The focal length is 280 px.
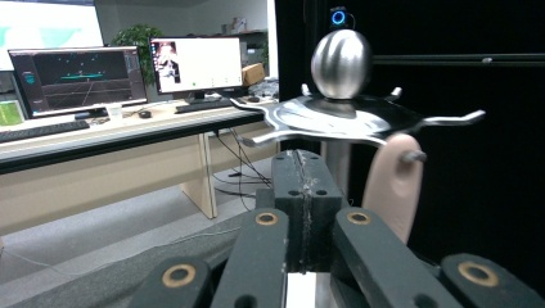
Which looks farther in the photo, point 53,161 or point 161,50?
point 161,50

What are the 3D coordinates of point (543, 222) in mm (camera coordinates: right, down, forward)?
(885, 223, 906)

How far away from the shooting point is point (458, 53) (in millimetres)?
988

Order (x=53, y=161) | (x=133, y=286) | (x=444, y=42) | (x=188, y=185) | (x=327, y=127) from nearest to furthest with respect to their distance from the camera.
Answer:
1. (x=327, y=127)
2. (x=53, y=161)
3. (x=444, y=42)
4. (x=133, y=286)
5. (x=188, y=185)

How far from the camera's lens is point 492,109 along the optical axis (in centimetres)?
94.2

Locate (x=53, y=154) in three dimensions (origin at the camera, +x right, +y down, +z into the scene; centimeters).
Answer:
(-69.6, 0.1, 88.0)

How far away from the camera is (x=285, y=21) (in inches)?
50.74

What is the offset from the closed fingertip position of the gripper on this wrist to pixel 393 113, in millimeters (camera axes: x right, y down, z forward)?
(52, -28, 27)

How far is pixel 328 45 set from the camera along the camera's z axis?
0.478 ft

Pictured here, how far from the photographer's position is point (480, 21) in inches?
36.12

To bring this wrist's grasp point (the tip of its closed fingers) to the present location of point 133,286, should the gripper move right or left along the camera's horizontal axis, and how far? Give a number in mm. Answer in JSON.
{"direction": "left", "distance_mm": 693}

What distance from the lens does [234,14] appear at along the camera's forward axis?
5158mm

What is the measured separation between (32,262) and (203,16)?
4.857 metres

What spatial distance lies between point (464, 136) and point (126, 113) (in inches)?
66.85

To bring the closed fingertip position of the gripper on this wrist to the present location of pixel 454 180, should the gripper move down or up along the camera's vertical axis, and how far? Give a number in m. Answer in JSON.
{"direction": "down", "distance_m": 0.095}

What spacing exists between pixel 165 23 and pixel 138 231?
4.278 meters

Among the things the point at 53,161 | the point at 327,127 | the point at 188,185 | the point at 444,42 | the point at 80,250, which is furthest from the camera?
the point at 188,185

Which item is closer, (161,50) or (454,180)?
(454,180)

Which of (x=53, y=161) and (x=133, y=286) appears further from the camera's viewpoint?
(x=133, y=286)

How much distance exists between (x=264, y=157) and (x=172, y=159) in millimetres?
627

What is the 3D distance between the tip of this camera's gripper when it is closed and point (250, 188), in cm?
216.0

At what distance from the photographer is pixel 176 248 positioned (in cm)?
161.8

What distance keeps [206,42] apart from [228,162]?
0.791m

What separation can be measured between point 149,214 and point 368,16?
1805 mm

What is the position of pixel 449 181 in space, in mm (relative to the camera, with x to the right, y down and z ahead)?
(706, 109, 1105)

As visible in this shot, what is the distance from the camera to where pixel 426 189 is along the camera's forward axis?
1185mm

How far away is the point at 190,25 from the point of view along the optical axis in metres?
5.105
